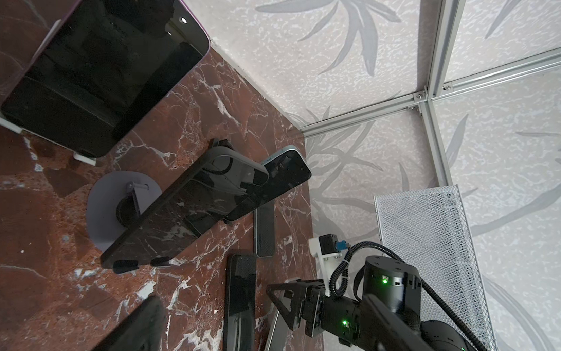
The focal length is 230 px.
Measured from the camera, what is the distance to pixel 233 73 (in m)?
0.46

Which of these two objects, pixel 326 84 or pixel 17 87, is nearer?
pixel 17 87

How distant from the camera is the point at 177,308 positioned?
266 millimetres

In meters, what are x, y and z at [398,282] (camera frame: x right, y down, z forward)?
(0.153, 0.131, 0.312)

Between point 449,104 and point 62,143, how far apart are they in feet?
2.78

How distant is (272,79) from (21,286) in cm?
56.0

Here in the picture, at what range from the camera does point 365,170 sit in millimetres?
759

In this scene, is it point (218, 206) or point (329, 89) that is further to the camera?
point (329, 89)

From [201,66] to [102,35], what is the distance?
0.840 feet

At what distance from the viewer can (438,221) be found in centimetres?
59.7

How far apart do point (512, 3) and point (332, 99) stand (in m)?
0.38

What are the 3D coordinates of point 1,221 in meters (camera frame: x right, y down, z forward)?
(-0.205, 0.032, 0.150)

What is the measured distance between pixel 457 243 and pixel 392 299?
384 mm

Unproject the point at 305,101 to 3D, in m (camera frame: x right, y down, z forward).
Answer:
(0.073, -0.209, 0.701)

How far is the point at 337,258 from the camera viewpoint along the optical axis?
394 mm

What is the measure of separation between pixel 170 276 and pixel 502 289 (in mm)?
737

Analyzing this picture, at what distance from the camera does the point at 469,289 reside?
22.40 inches

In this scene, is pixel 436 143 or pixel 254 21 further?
pixel 436 143

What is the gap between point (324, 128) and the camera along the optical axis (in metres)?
0.82

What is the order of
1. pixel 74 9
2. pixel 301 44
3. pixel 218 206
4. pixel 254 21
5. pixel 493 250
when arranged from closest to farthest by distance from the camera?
pixel 74 9 < pixel 218 206 < pixel 254 21 < pixel 301 44 < pixel 493 250

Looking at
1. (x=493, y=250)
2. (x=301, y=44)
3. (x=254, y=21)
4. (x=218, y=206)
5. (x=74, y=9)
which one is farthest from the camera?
(x=493, y=250)

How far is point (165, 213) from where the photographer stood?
159mm

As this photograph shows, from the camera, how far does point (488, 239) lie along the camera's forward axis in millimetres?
608
